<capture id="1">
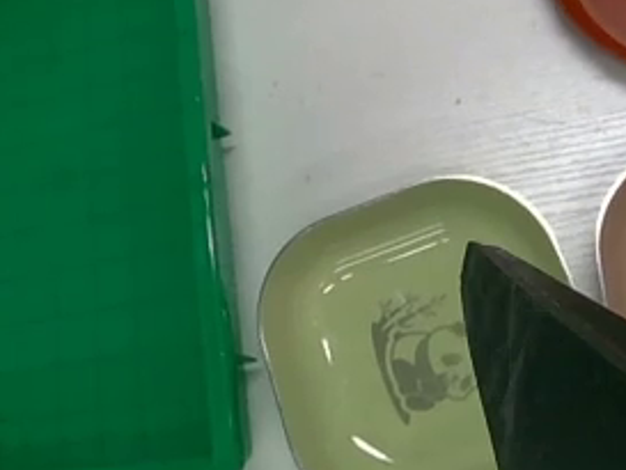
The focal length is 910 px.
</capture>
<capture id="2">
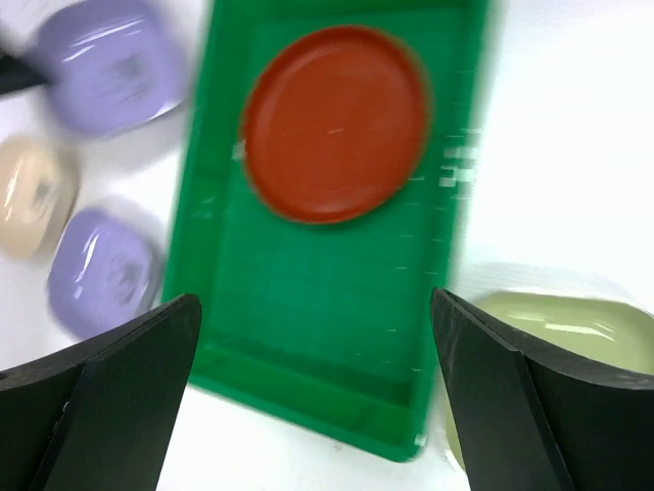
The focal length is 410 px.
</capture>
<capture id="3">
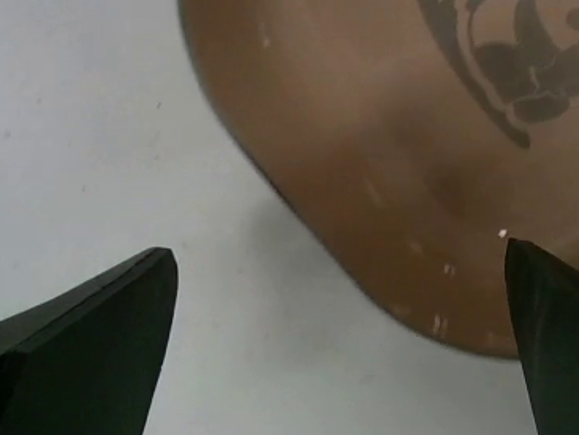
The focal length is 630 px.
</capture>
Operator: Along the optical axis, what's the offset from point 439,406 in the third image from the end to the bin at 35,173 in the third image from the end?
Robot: Measured from the camera, the bin at 35,173 in the third image from the end sits behind point 439,406 in the third image from the end by 3.7 inches.
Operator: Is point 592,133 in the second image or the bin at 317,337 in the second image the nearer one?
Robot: Checking point 592,133 in the second image against the bin at 317,337 in the second image, the one with less depth is point 592,133 in the second image.
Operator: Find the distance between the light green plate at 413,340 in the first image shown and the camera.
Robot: Along the camera's viewing axis, the light green plate at 413,340 in the first image shown is 17.6 inches out.
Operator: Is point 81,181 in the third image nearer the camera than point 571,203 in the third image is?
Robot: No.
